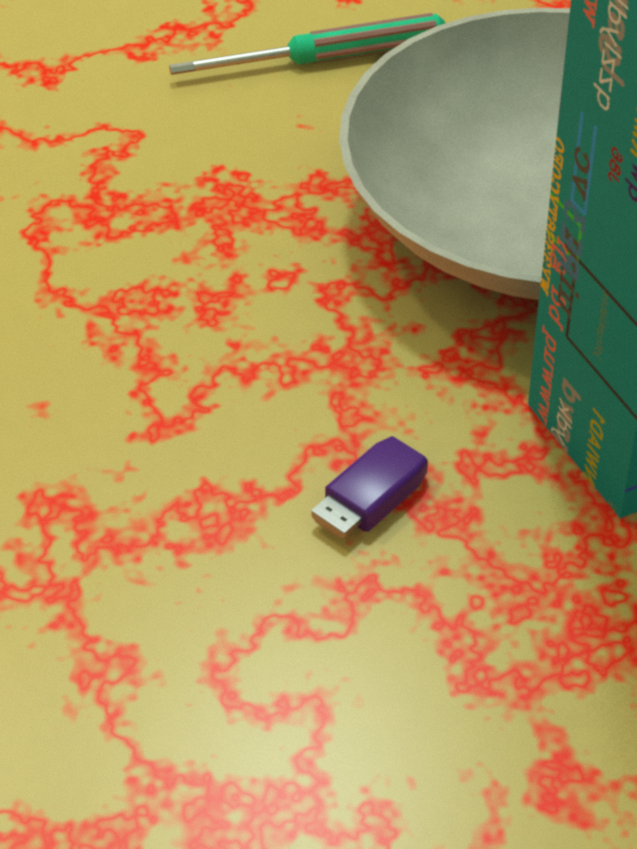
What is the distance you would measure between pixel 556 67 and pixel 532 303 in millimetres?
118

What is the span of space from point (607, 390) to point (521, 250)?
0.393 ft

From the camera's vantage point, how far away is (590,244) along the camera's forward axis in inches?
20.42

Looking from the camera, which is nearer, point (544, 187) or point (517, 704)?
point (517, 704)

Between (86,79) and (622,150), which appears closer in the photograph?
(622,150)

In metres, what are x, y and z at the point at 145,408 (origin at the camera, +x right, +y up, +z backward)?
(-0.059, 0.006, -0.600)

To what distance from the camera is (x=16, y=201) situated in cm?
67.6

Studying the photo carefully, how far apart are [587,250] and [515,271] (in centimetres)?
11.8

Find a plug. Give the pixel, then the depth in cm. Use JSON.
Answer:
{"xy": [371, 487], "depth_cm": 56.1}

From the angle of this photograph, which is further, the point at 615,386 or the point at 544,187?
the point at 544,187

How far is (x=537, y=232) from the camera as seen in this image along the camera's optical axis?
2.144 feet

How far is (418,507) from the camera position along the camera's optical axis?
568 millimetres

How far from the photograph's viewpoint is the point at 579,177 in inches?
20.11

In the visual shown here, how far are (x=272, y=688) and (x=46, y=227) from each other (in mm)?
228

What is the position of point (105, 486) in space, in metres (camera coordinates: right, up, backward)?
(-0.070, -0.020, -0.576)

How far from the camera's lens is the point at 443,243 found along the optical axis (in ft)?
2.118

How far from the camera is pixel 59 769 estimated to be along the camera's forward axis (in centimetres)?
50.3

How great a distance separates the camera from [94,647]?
20.95 inches
